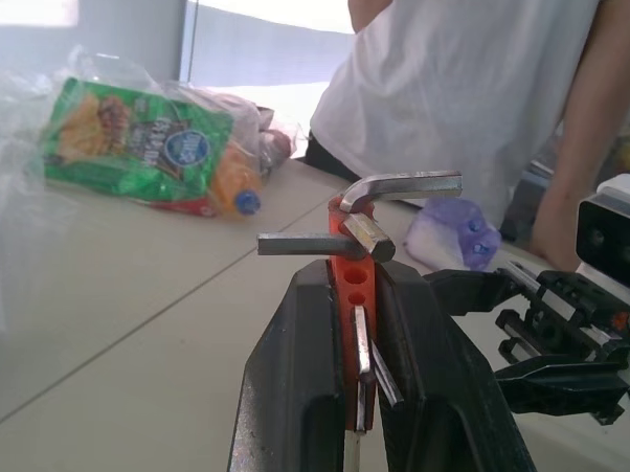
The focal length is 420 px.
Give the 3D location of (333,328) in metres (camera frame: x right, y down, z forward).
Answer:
(0.003, 0.015, 0.067)

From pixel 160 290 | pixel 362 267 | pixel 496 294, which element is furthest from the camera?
pixel 160 290

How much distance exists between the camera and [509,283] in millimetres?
230

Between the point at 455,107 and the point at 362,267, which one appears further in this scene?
the point at 455,107

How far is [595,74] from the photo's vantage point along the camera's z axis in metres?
0.57

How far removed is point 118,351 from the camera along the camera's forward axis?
0.887 feet

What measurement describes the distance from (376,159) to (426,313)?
62.1 cm

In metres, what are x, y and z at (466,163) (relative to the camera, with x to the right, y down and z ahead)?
(0.233, -0.112, 0.638)

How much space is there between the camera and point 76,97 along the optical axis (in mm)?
462

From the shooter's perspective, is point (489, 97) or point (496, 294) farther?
point (489, 97)

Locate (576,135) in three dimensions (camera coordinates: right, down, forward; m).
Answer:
(0.372, -0.143, 0.585)

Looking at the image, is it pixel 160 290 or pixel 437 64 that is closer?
pixel 160 290

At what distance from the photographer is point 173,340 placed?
11.45 inches

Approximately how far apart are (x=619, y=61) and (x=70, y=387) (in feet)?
2.35

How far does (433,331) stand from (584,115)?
2.145ft

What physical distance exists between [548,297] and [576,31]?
1.749 feet

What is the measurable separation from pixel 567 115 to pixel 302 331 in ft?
2.22

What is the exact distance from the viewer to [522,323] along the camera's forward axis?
0.23 meters

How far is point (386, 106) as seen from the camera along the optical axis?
642 mm

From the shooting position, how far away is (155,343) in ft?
0.93

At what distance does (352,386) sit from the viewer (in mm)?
70

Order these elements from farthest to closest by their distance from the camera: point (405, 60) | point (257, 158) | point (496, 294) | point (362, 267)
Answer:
point (405, 60)
point (257, 158)
point (496, 294)
point (362, 267)

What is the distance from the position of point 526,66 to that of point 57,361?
65.2 cm
